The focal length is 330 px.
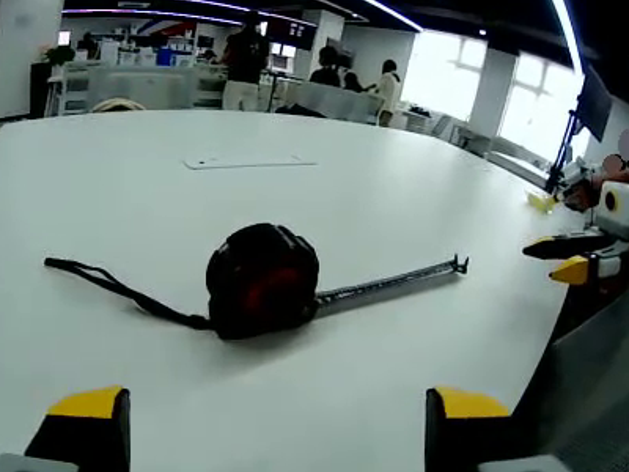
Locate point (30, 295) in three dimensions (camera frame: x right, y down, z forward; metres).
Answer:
(-0.252, 0.052, 0.212)

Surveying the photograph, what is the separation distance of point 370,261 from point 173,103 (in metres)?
1.110

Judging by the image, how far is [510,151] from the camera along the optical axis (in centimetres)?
483.4

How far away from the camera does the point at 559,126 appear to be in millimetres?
4286

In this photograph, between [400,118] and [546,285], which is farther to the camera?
[400,118]

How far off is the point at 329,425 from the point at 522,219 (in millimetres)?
859

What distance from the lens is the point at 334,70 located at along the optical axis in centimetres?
324.1

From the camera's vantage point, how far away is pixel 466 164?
1358 mm

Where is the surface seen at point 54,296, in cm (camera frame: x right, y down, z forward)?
(-22.7, 5.2, 22.2)

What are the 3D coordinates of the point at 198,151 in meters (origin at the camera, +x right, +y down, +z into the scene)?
(-0.235, -0.174, 0.637)

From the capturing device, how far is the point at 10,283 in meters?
0.211

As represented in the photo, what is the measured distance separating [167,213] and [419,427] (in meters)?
0.369

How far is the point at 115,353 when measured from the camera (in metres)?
0.200

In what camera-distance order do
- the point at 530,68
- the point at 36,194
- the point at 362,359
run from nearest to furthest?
1. the point at 362,359
2. the point at 36,194
3. the point at 530,68

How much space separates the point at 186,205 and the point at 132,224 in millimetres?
87

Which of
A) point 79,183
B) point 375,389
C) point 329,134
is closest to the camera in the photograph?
point 375,389

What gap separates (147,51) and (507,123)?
6209 mm

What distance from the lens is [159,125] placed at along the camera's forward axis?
796 millimetres

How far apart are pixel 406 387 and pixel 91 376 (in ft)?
0.780

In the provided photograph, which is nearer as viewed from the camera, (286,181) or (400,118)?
(286,181)

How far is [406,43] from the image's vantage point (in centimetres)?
610.4

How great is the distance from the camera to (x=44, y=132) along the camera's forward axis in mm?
607

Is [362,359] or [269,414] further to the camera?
[362,359]
